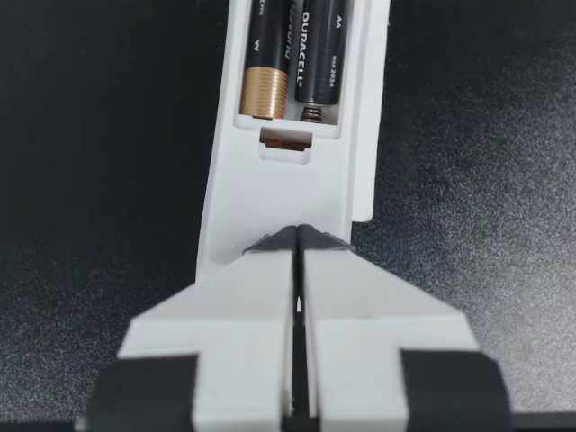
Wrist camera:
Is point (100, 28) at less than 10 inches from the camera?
yes
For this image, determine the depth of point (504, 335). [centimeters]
19.0 centimeters
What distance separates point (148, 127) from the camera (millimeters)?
191 millimeters
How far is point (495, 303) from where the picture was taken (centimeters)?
19.0 centimeters
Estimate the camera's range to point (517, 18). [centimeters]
19.8 centimeters
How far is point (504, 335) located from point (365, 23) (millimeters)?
110 millimeters
